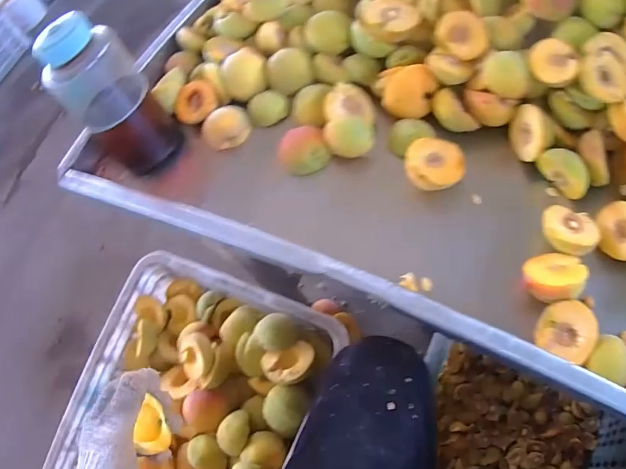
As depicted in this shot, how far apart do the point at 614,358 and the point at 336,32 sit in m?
0.50

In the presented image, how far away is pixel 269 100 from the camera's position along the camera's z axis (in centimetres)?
59.7

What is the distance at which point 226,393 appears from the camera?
1.938ft

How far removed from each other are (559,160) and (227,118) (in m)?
0.40

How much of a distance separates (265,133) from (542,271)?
39.0cm

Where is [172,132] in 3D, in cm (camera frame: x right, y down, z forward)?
(-19.3, -14.7, 61.5)

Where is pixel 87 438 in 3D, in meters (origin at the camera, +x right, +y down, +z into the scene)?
(-0.197, 0.171, 0.336)

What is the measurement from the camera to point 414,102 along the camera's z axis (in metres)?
0.52

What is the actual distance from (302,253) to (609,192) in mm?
364

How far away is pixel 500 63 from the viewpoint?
0.47 meters

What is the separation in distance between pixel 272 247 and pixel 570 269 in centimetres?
28.8

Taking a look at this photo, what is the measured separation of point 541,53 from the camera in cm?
43.4

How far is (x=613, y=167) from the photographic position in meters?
0.46

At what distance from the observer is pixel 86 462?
1.054ft

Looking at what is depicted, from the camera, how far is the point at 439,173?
472mm

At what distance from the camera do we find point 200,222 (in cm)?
47.6

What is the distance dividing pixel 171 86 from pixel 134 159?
12.5 centimetres

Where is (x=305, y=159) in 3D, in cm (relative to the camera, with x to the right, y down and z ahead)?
(-0.8, -8.8, 53.5)
